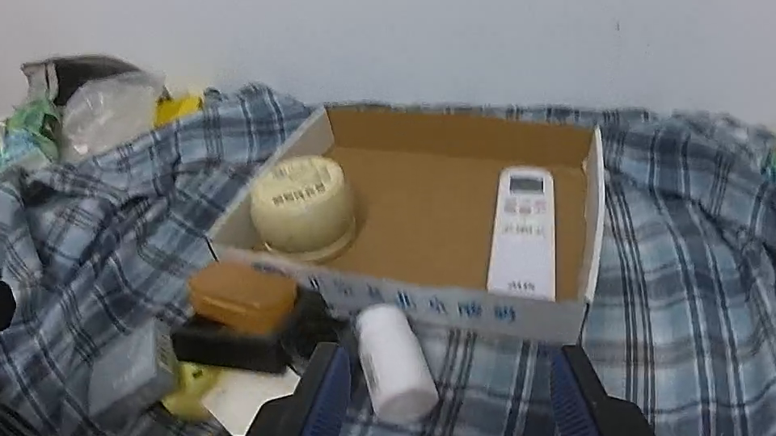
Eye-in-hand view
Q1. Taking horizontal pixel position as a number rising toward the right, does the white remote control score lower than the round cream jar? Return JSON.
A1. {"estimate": "no"}

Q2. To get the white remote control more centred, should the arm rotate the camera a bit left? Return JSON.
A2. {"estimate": "no"}

